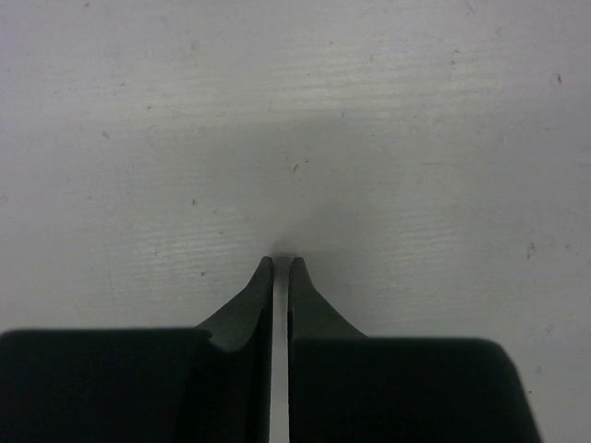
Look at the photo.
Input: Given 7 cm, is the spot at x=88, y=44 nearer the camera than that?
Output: no
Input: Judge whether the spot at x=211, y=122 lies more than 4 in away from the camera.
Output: yes
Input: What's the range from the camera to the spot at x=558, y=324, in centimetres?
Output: 15.3
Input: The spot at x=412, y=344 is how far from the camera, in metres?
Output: 0.034
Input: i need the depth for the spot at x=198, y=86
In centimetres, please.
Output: 13.8
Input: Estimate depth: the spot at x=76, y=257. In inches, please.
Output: 6.2
